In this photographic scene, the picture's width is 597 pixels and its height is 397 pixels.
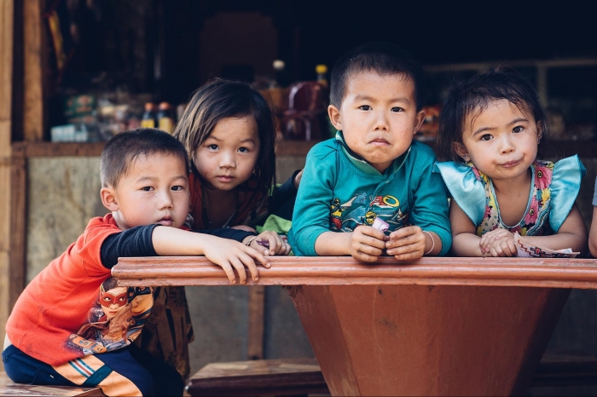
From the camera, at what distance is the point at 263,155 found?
231 centimetres

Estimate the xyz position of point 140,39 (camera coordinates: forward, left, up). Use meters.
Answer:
(4.59, 1.07, 1.08)

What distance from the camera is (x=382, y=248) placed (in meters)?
1.47

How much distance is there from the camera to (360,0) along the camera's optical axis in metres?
5.33

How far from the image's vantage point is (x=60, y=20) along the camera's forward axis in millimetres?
3879

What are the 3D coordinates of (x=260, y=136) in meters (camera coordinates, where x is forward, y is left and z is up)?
(2.29, 0.13, 0.21)

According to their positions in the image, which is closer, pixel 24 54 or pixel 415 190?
pixel 415 190

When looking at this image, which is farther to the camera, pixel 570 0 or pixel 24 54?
pixel 570 0

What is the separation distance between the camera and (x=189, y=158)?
7.46ft

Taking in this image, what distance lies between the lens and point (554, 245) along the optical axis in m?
1.79

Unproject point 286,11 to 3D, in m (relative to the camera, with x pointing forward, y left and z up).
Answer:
(5.12, 0.09, 1.41)

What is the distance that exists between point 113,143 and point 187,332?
2.53 ft

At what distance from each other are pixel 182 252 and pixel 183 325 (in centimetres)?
80

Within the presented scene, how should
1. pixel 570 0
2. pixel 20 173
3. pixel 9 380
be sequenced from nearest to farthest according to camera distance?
pixel 9 380, pixel 20 173, pixel 570 0

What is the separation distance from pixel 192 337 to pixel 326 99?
1934 millimetres

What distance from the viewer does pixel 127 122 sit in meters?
3.94

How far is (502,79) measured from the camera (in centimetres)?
197

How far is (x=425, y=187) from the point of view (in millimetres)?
1915

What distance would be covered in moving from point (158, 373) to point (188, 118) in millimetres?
863

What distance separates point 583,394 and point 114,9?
363 centimetres

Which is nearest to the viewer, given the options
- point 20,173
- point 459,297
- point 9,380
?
point 459,297

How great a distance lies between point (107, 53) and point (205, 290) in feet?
5.90
